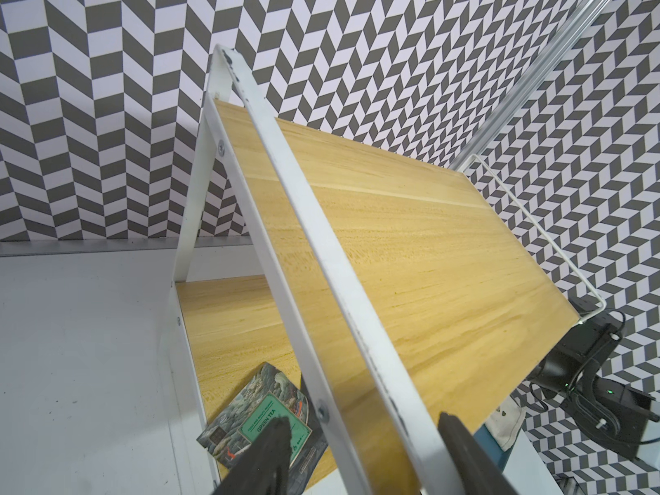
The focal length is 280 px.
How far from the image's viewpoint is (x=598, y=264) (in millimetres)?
544

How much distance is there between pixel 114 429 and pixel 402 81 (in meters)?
0.58

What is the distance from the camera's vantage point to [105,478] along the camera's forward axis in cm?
27.5

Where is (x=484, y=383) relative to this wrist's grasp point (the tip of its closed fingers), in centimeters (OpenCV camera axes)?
(7.6, 1.3, 4.6)

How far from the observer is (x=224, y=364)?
0.785 feet

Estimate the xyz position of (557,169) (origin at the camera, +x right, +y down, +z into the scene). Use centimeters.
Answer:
(50.2, -16.1, 58.8)

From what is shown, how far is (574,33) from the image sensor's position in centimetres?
53.1

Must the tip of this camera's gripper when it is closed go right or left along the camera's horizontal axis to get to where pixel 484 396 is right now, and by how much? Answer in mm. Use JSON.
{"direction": "right", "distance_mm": 73}

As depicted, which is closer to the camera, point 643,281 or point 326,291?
point 326,291

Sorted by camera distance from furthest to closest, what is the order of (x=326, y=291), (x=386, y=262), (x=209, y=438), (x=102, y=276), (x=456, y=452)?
1. (x=102, y=276)
2. (x=209, y=438)
3. (x=386, y=262)
4. (x=326, y=291)
5. (x=456, y=452)

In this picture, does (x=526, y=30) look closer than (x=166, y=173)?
No

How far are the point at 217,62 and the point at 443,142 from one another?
63.3 cm

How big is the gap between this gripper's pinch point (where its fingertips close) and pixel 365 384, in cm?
1.2

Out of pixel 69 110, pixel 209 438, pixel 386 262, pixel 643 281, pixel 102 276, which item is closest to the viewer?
pixel 386 262

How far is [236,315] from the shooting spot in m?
0.27

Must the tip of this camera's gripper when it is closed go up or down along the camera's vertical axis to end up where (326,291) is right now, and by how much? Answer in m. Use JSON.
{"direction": "up", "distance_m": 0.037}

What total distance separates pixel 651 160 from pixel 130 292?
89.1 cm

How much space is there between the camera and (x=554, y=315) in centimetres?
23.1

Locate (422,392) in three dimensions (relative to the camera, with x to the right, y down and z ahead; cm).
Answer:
(4.1, 6.0, 11.8)

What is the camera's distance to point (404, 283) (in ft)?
0.51

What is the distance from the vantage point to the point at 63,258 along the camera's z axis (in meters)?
0.39

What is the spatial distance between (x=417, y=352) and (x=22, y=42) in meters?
0.39

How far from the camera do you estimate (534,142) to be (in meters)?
0.62

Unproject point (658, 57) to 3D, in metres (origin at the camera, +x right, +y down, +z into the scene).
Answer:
(0.574, -0.314, 0.463)

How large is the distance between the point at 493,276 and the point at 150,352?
399 mm

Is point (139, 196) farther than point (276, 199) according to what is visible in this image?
Yes

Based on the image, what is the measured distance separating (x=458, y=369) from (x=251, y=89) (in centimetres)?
15.9
